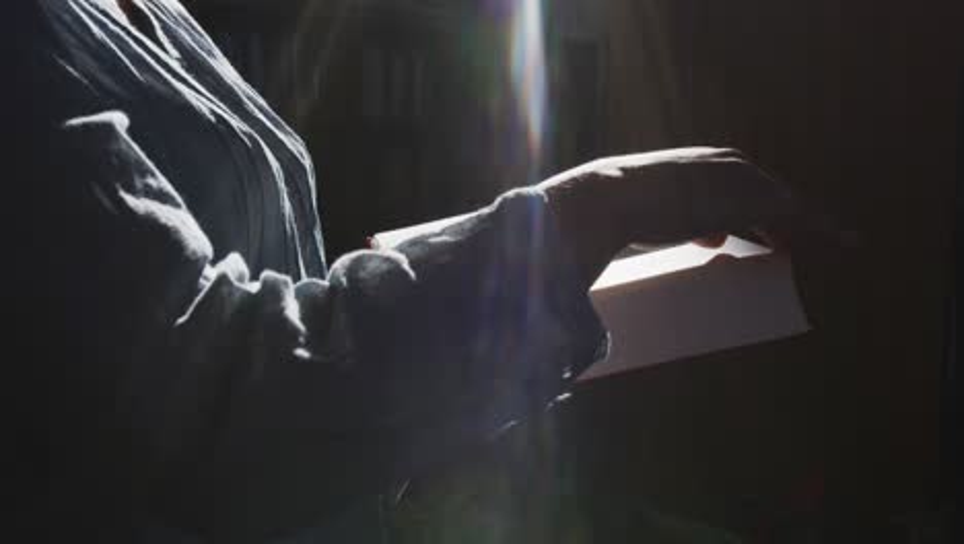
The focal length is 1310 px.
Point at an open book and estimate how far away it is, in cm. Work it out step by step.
Pixel: (682, 299)
Edge pixels: (373, 246), (802, 312)
Apparent span = sqrt((802 - 373)^2 + (312 - 246)^2) = 434 px
Actual span: about 27.0 cm
Depth = focal length * actual span / apparent span = 1310 * 27.0 / 434 = 81.5 cm
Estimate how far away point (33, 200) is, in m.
0.61
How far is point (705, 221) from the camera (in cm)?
68.5
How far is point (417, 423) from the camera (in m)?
0.64
